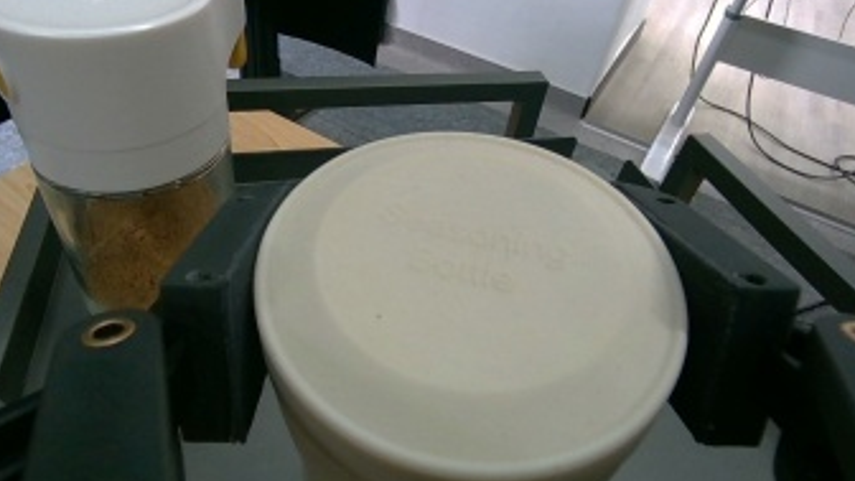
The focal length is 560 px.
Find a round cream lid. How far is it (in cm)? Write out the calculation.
Position in the image: (472, 321)
Edge pixels: (258, 302), (683, 302)
Size in the image = 683 - 258 = 425 px
Actual size ≈ 5.5 cm
Depth = focal length × actual size / size in the image = 560 × 5.5 / 425 = 7.2 cm
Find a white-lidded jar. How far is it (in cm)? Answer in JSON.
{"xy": [108, 29], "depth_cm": 11.7}
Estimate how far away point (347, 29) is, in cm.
152.1
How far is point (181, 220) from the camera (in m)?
0.159
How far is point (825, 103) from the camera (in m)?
2.108
